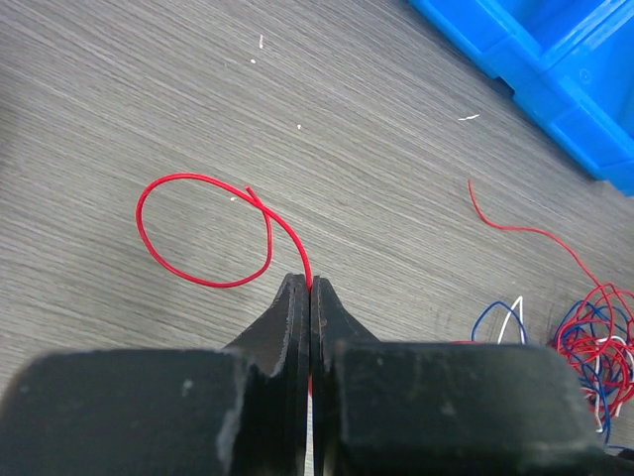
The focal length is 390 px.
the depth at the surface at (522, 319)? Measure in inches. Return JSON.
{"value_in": 12.7}
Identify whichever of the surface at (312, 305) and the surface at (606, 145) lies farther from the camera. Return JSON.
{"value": "surface at (606, 145)"}
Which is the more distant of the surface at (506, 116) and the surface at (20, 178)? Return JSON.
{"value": "surface at (506, 116)"}
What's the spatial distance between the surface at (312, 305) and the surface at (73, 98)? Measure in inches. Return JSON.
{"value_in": 8.1}
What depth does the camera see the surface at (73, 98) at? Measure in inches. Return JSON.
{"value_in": 9.0}
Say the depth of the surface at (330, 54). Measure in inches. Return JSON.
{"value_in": 11.7}
